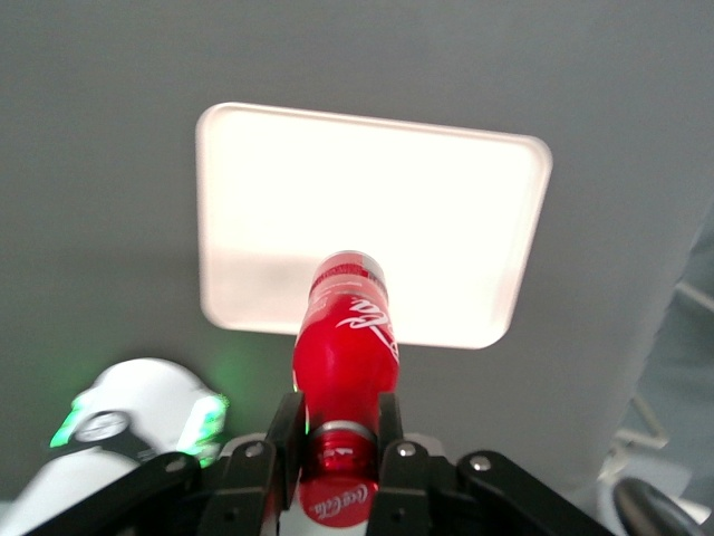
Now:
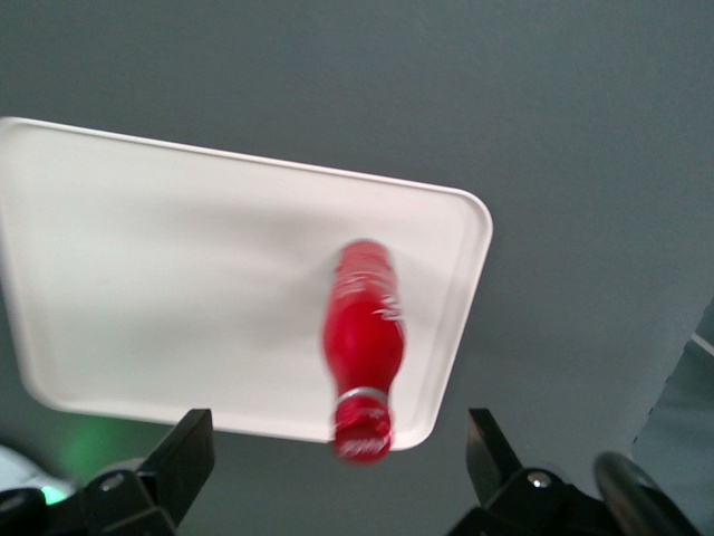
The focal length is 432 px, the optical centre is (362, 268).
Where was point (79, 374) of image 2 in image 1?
[240, 301]
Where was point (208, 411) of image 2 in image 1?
on the gripper
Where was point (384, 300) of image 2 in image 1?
moved
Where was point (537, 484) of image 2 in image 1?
on the gripper
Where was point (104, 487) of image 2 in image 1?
on the gripper
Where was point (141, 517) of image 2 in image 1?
on the gripper
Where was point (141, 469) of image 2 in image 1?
on the gripper
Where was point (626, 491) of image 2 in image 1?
on the gripper
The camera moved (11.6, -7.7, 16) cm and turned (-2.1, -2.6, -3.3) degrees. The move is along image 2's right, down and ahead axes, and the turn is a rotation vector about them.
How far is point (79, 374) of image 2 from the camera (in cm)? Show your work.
Match in image 1: (240, 301)
Lens distortion: small
Corrected for the turn = (240, 301) rotated by (2.1, 2.6, 3.3) degrees = (260, 278)
Shift in x = 260 − 79 = 181 px
Pixels from centre = 260 − 362 = -102 px
Depth = (focal length × move right − pixels from centre × move ahead) ÷ shift = (432 × 11.6 − (-102) × 16) ÷ 181 = (5011.2 − (-1632)) ÷ 181 = 6643.2 ÷ 181 = 36.7 cm
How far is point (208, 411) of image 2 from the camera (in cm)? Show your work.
Match in image 1: it moves with the camera, so can't triangulate
Depth ≈ 14.1 cm
